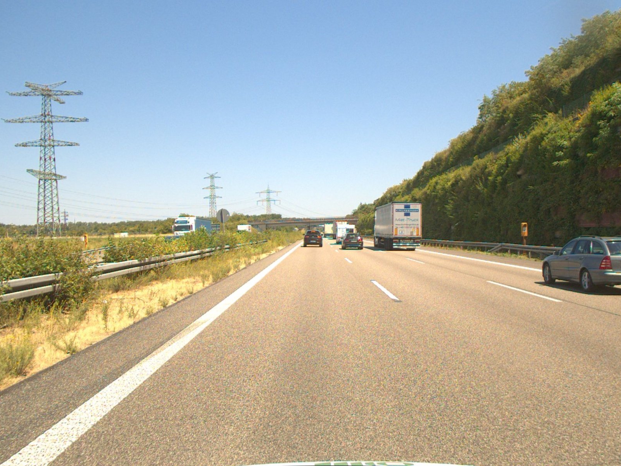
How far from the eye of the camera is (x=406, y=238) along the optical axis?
52837 mm

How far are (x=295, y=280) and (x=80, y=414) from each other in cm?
1465

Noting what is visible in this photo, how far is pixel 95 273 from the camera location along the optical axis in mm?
12550

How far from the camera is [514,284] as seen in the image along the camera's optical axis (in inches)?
734

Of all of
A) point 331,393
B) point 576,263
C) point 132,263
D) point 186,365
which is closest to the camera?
point 331,393

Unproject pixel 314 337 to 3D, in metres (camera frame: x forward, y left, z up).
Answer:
(9.17, -0.06, -1.46)

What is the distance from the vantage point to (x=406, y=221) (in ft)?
173

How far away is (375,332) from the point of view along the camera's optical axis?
9553mm

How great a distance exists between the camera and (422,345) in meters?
8.53

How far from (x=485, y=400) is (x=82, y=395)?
3.76 meters

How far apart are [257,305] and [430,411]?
27.0 feet

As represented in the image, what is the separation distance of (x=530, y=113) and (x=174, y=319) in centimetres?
6151

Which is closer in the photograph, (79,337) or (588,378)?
(588,378)

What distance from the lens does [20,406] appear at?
18.4ft

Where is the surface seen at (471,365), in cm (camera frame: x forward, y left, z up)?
(738, -191, -150)

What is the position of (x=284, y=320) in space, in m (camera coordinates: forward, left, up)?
(10.97, 0.45, -1.46)

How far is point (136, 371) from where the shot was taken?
275 inches

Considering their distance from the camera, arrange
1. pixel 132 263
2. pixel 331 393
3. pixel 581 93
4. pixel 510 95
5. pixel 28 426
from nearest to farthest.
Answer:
pixel 28 426
pixel 331 393
pixel 132 263
pixel 581 93
pixel 510 95

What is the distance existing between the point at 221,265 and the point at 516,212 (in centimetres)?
3167

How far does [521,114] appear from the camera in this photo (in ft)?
221

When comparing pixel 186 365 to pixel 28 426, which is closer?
pixel 28 426

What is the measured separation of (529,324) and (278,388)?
5939 mm

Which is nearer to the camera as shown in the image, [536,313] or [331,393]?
[331,393]
